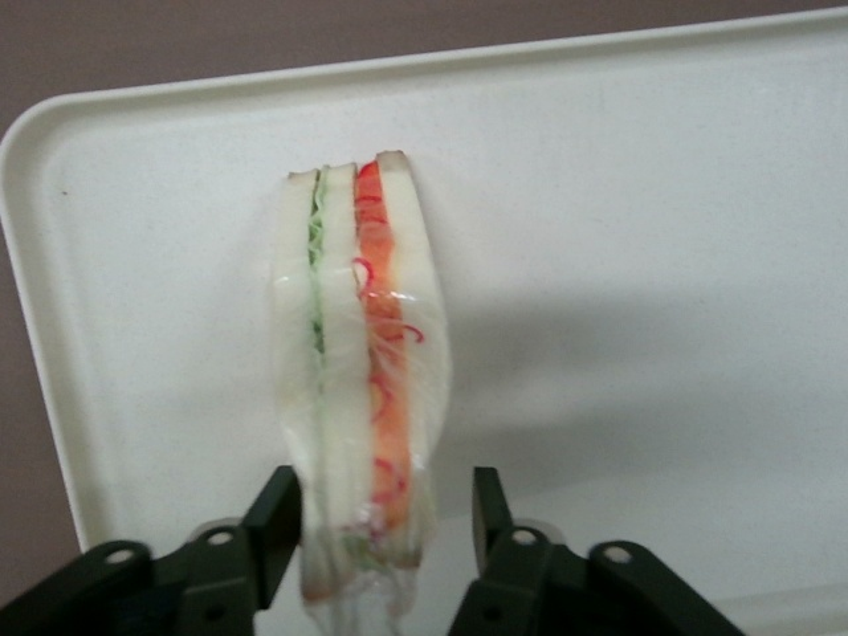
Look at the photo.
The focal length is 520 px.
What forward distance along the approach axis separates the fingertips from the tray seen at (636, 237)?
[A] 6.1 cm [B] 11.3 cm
[A] 6.1 cm
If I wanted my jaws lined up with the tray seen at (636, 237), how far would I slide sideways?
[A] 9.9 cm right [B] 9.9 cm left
[A] 9.9 cm right
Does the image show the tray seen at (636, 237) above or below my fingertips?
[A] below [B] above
[B] above
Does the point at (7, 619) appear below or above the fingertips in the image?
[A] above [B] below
[B] below
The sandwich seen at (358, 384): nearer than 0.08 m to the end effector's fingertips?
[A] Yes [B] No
[A] Yes
